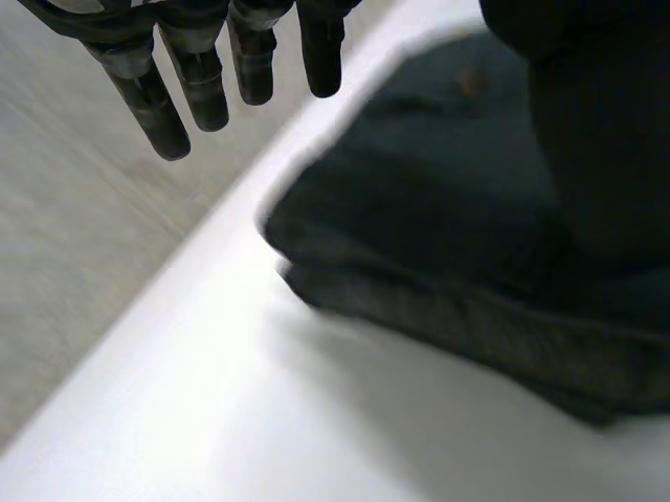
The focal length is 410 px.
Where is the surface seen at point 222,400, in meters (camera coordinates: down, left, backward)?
(0.095, 0.074, -0.266)

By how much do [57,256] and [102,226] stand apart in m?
0.063

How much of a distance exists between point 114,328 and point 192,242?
150 millimetres

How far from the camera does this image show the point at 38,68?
1.565ft

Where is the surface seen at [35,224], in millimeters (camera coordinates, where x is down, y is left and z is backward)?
(-36, 361, -489)

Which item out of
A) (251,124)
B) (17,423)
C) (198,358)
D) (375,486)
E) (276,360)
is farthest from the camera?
(251,124)

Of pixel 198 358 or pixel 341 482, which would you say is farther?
pixel 198 358

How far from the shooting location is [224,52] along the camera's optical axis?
59.8cm

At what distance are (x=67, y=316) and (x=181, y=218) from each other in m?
0.191

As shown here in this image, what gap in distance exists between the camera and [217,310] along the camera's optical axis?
0.360 meters

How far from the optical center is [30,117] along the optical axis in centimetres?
47.7

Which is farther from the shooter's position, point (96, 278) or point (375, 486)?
point (96, 278)

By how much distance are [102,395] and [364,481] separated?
1.124 feet

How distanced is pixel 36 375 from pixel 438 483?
0.542 m

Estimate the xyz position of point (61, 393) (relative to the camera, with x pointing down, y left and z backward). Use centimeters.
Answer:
(17.1, 33.7, -50.0)

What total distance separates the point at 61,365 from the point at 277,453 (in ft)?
1.472

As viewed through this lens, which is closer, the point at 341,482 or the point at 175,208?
the point at 341,482

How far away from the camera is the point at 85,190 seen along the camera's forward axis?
0.516 metres

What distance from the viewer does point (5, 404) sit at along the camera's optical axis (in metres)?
0.489

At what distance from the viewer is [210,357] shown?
12.27 inches

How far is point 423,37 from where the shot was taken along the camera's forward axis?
0.510 m

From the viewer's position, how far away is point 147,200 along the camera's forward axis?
0.559 metres

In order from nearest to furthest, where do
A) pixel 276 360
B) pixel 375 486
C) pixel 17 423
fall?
pixel 375 486, pixel 276 360, pixel 17 423
